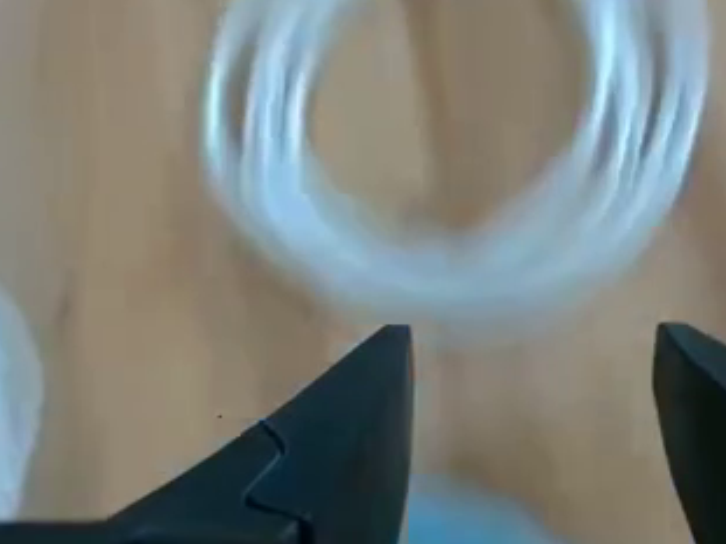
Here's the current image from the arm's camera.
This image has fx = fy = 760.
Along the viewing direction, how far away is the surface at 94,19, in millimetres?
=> Maybe 286 millimetres.
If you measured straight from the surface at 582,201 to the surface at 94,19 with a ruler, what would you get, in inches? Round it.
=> The distance is about 7 inches.
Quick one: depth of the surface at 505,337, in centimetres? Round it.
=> 22 centimetres from the camera.
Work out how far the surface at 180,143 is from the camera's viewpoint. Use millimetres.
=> It's roughly 264 millimetres from the lens.
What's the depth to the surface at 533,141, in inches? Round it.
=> 9 inches or so.
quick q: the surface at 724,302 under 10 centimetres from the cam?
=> nope
